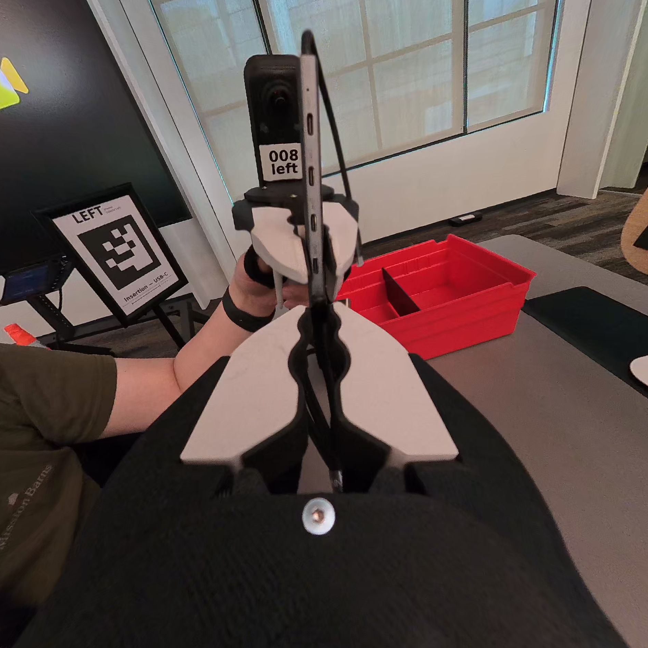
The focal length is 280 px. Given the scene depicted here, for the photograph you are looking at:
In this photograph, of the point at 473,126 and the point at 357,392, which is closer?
the point at 357,392

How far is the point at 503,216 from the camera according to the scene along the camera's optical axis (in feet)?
8.868

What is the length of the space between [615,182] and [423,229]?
1.714 m

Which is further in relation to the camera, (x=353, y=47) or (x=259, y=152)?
(x=353, y=47)

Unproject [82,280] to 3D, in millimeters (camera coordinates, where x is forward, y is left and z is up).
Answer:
(2506, 2192, 393)

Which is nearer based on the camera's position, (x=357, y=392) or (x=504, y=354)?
(x=357, y=392)

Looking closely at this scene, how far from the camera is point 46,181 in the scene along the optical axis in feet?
3.757

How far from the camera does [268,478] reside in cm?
7.2

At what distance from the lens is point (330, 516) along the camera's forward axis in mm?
51

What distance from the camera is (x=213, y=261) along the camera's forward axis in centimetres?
262.4

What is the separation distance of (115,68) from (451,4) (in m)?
2.565

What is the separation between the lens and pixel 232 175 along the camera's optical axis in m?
2.542

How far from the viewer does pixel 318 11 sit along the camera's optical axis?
2062 millimetres

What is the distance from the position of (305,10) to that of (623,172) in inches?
119.37

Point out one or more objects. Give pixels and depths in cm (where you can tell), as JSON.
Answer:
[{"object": "hub", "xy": [311, 165], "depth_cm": 11.9}, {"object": "black mat", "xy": [592, 322], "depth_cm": 40.5}, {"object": "red divided bin", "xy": [457, 307], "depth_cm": 36.7}, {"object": "black cable", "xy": [322, 433]}]

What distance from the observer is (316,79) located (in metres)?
0.105

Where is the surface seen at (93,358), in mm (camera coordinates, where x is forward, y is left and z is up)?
(360, 300, -45)

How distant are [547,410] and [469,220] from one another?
2911mm
